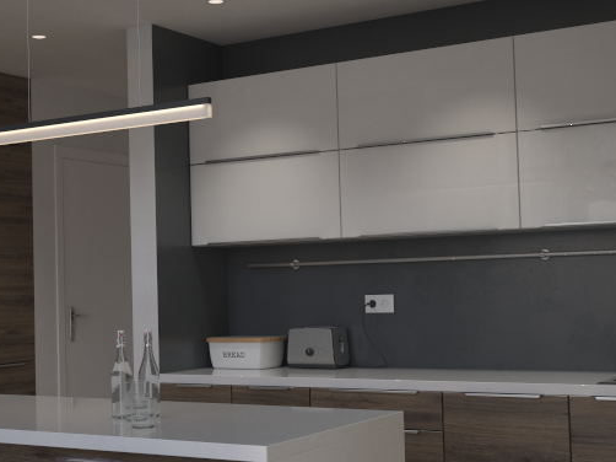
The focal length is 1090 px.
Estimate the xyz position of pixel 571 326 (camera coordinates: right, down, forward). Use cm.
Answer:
(112, 41, 472)

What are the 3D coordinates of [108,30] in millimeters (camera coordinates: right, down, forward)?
(-964, -970, 5215)

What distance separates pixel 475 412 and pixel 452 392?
0.12m

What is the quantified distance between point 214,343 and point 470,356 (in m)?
1.24

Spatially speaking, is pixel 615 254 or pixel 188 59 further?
pixel 188 59

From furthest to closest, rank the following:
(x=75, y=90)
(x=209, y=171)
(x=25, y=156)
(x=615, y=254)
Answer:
1. (x=75, y=90)
2. (x=25, y=156)
3. (x=209, y=171)
4. (x=615, y=254)

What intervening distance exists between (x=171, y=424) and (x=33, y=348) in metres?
3.32

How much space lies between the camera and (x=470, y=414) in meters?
4.29

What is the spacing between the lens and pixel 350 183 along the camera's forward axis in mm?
4894

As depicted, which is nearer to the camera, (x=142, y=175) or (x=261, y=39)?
(x=142, y=175)

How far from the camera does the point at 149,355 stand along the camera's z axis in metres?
3.29

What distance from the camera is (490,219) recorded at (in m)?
4.57

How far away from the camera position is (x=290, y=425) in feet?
9.95

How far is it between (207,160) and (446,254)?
1233 millimetres

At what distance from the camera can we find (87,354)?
661 cm

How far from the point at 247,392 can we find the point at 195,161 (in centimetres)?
121

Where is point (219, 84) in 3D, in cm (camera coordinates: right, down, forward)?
(-43, -71, 526)

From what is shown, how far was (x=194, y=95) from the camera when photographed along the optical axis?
533 cm

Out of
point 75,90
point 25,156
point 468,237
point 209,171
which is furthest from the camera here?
point 75,90

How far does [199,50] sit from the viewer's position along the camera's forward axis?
17.9 feet

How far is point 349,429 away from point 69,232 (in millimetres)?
3868

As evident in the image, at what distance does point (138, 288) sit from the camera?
5114 millimetres
